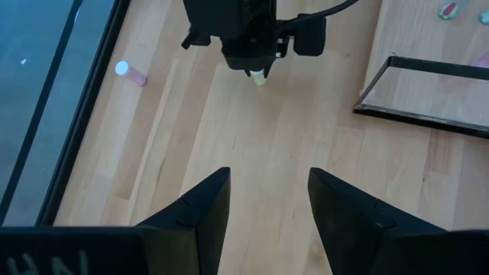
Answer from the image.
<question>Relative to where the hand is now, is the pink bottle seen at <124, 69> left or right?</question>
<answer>From what I can see, left.</answer>
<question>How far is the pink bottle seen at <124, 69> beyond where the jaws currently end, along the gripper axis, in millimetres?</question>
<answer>I'd say 359 mm.</answer>
